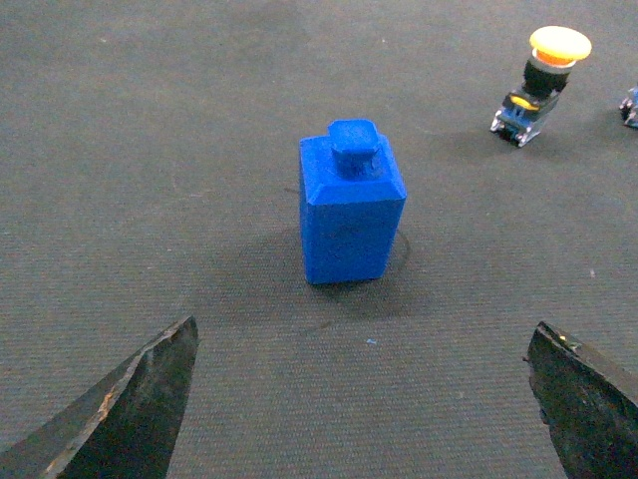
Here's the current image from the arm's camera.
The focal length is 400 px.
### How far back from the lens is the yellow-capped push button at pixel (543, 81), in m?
0.289

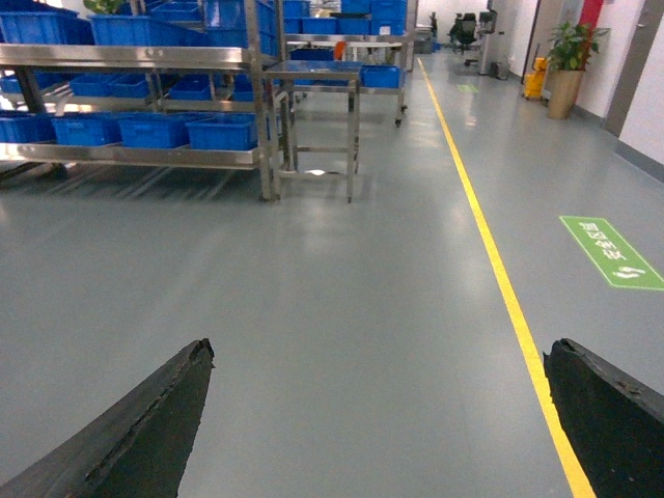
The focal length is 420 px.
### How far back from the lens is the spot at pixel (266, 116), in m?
2.442

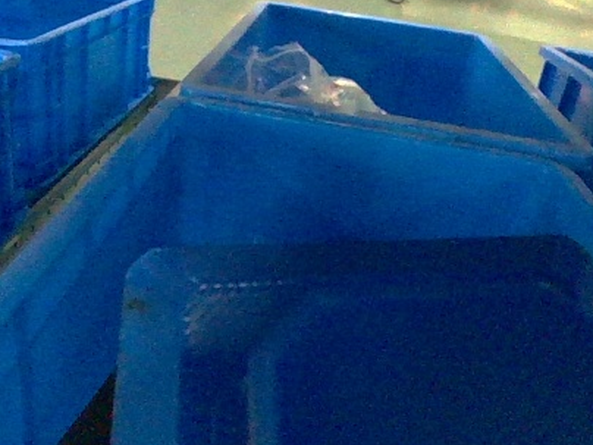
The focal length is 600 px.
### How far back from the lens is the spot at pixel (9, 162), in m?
0.522

